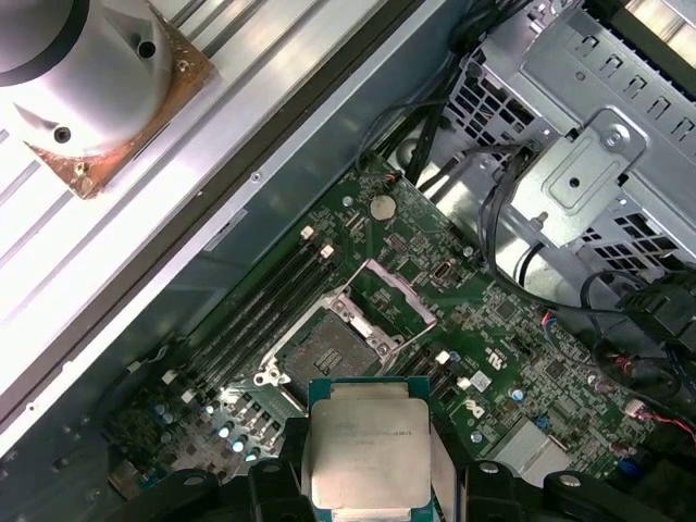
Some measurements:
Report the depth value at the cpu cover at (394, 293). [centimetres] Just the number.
33.3
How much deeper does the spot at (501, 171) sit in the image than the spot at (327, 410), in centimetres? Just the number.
19.0
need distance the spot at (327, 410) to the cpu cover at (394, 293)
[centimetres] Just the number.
18.6
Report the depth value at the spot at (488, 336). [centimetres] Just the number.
33.0
